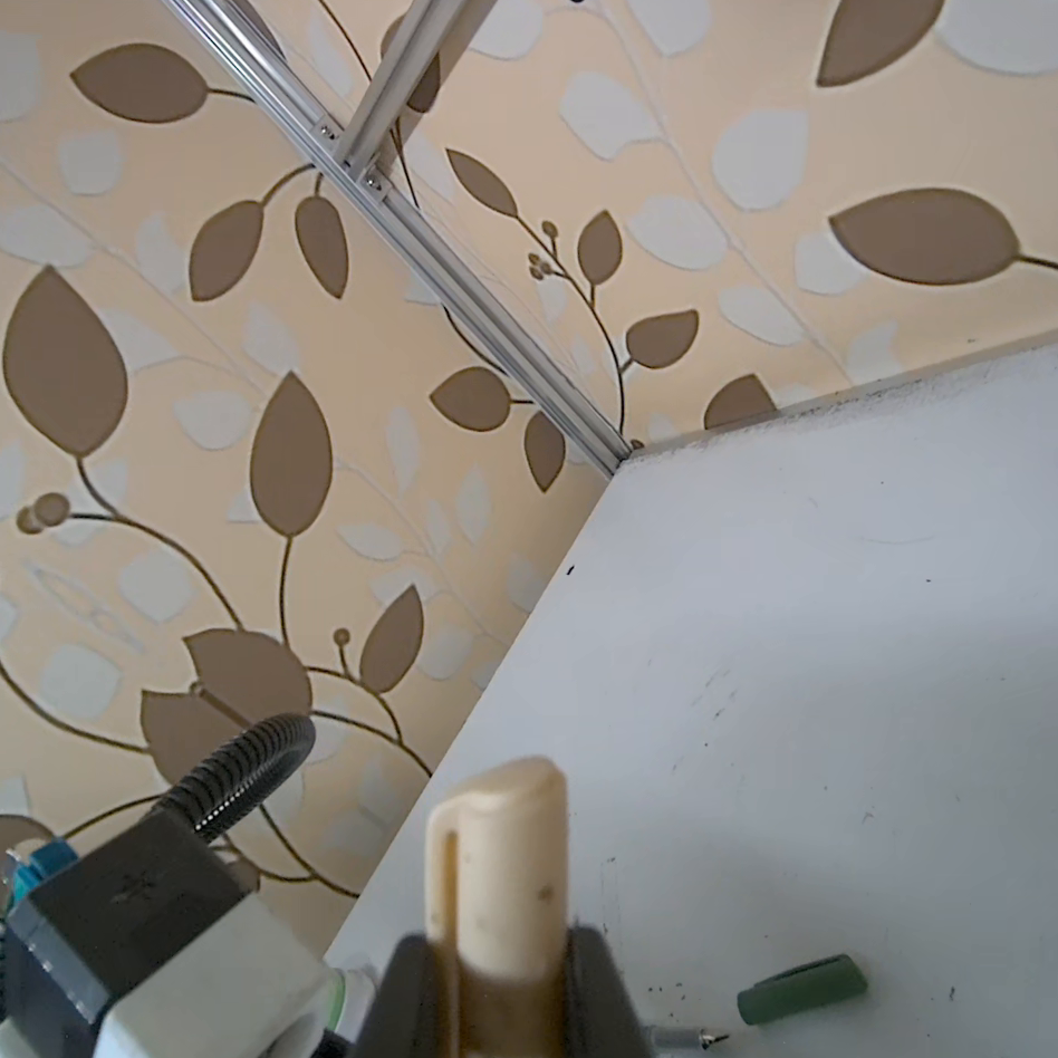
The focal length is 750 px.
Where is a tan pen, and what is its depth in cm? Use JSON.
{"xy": [497, 833], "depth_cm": 7.9}
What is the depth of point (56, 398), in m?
0.661
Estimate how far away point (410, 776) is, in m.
0.792
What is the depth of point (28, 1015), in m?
0.124
